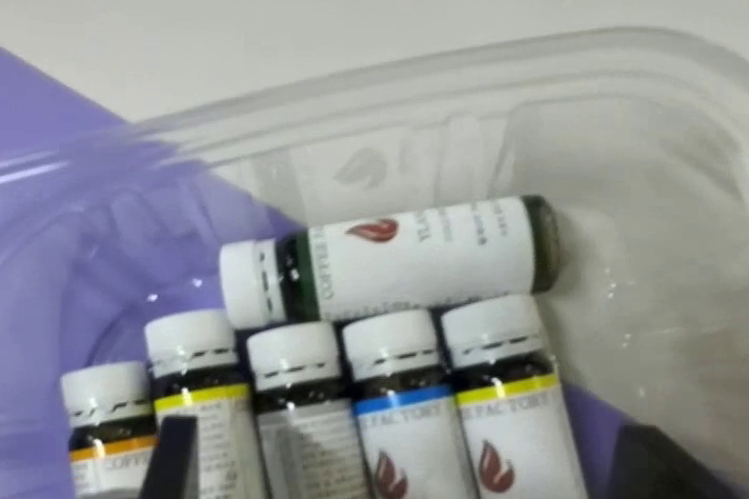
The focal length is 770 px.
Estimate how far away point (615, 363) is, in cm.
19.8
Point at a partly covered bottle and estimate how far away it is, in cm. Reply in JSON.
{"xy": [459, 254], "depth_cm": 17.9}
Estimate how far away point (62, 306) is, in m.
0.215
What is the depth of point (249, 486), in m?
0.183
